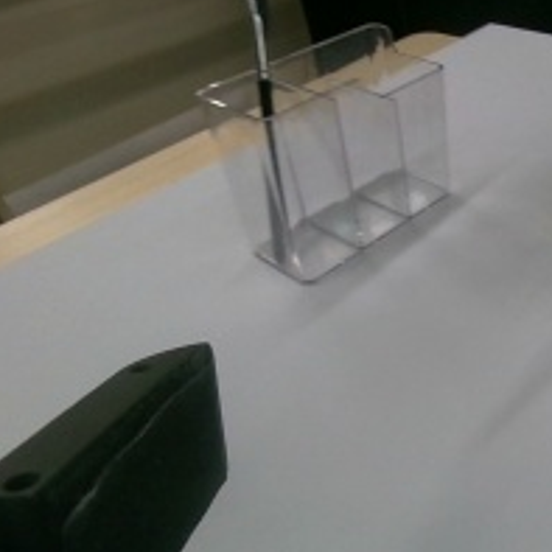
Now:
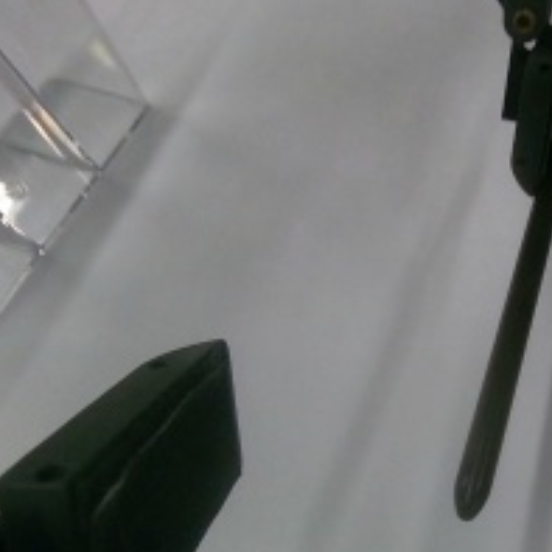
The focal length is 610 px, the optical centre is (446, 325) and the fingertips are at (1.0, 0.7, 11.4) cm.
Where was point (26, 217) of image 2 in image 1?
[358, 232]
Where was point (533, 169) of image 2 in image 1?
out of view
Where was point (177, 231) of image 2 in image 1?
[448, 259]
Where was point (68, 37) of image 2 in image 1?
[427, 141]
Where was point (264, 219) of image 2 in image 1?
[507, 263]
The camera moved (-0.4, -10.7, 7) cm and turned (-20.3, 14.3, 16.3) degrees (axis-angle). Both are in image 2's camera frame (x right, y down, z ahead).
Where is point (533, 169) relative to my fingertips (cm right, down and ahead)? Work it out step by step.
Match in image 1: out of view, so can't triangulate
Depth ≈ 17.2 cm
Right of the camera = (x - centre x) × depth / focal length = (533 - 446) × 17.2 / 610 = 2.5 cm
Down from the camera = (y - centre y) × depth / focal length = (169 - 325) × 17.2 / 610 = -4.4 cm
Offset = (right, down, depth) - fingertips = (2.5, -4.4, 17.2) - (1.0, 0.7, 11.4) = (1.5, -5.1, 5.8) cm
Is that point where the fingertips would close? no
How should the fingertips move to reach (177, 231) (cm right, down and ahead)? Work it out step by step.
Match in image 1: (448, 259)
Lens distortion: small
With the camera's turn undone = (448, 259) rotated by (20.3, -14.3, -16.3) degrees = (229, 42)
Parallax in y = 42 - 231 = -189 px
Pixels from centre = 42 - 325 = -283 px
Depth = (focal length × move down - pixels from centre × move ahead) / parallax = (610 × (-10.7) - (-283) × 7) / (-189) = (-6527 - (-1981)) / (-189) = -4546 / (-189) = 24.1 cm
Right of the camera = (x - centre x) × depth / focal length = (177 - 446) × 24.1 / 610 = -10.6 cm
Down from the camera = (y - centre y) × depth / focal length = (231 - 325) × 24.1 / 610 = -3.7 cm
Offset = (right, down, depth) - fingertips = (-10.6, -3.7, 24.1) - (1.0, 0.7, 11.4) = (-11.6, -4.4, 12.7) cm
Is that point where the fingertips would close? no
